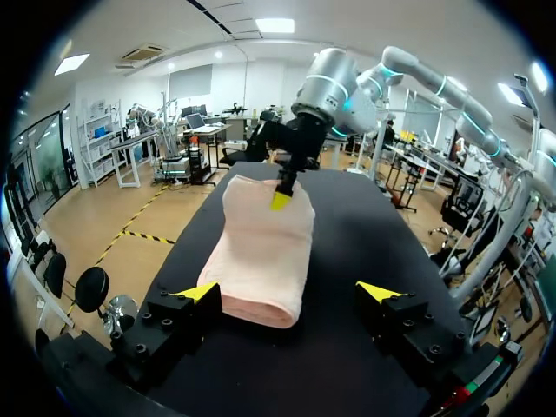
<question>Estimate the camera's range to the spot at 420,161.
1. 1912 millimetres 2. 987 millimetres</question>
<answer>1</answer>
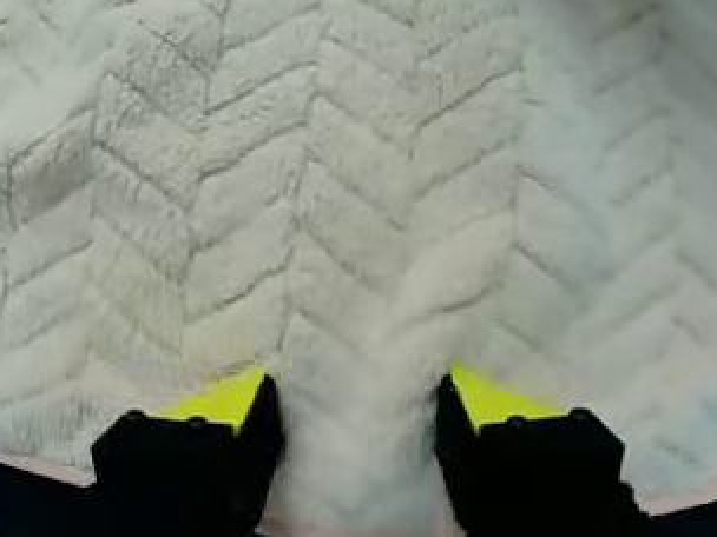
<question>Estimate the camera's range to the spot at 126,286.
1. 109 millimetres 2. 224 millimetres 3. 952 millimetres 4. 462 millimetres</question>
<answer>1</answer>
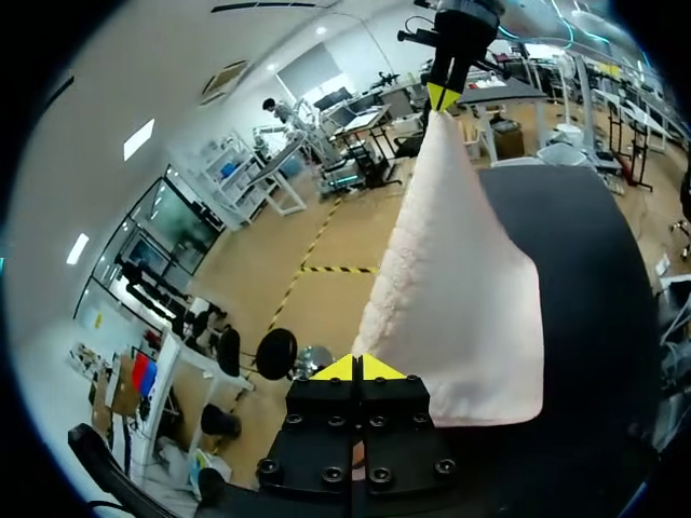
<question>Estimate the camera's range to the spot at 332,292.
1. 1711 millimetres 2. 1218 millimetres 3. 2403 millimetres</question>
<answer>1</answer>
